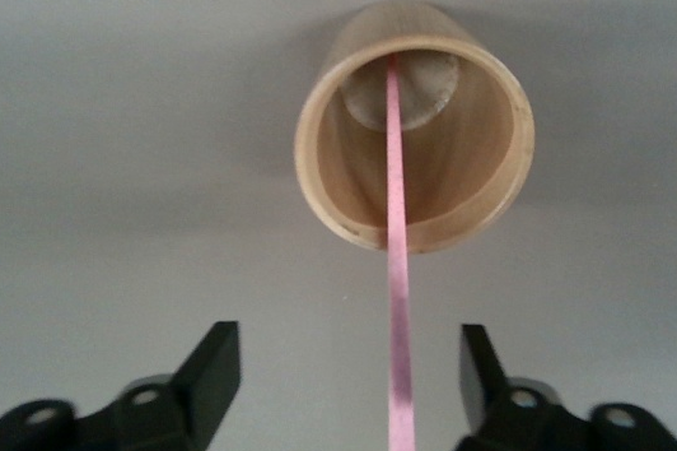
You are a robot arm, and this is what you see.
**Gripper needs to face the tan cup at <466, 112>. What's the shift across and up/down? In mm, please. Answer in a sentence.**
The horizontal and vertical correction to target the tan cup at <466, 112> is 52 millimetres to the right and 76 millimetres up.

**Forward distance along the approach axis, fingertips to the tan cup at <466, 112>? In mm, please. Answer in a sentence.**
The approach-axis offset between the TCP and the tan cup at <466, 112> is 92 millimetres.

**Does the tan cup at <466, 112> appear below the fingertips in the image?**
No.

